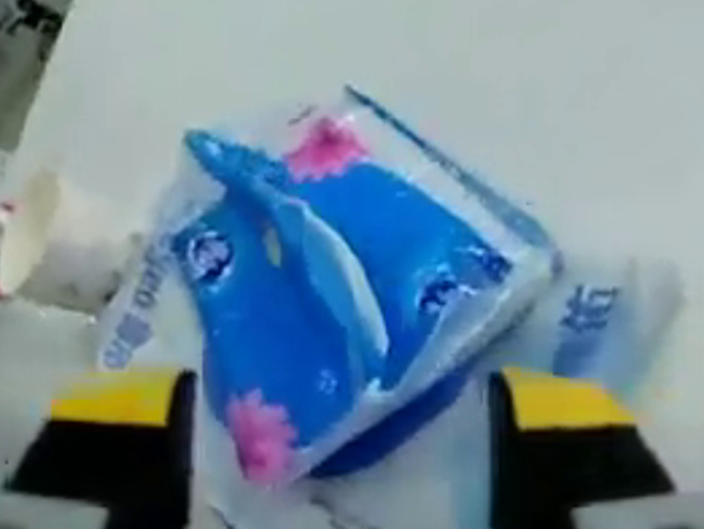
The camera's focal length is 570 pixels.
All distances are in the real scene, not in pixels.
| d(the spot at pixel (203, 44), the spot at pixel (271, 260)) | 23.1 centimetres |
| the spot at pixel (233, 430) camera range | 16.9 centimetres |
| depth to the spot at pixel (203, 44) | 36.5 centimetres |
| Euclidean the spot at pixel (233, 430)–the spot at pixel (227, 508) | 3.1 centimetres |
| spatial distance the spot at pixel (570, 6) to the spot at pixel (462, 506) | 17.2 centimetres |
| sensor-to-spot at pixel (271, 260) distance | 20.7 centimetres |
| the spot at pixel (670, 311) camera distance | 13.9 centimetres |
